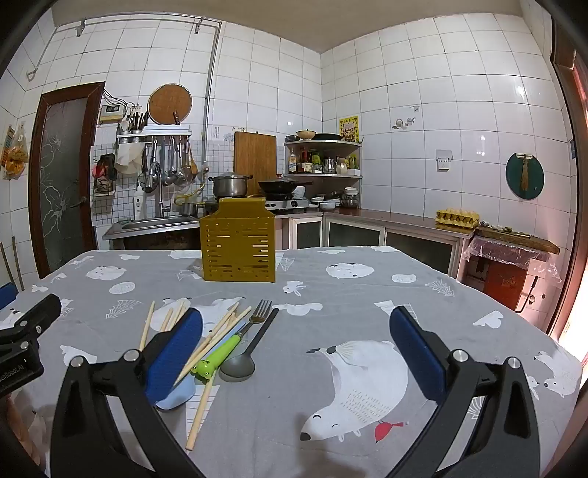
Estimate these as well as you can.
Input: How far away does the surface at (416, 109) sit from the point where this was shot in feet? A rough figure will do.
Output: 5 feet.
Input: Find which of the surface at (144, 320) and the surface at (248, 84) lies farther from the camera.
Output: The surface at (248, 84).
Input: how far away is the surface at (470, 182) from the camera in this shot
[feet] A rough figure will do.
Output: 4 feet.
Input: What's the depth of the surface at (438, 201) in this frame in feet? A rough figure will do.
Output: 5 feet.
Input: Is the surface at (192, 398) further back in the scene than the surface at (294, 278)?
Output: No.
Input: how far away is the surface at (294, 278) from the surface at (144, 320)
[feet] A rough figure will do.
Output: 1 foot.
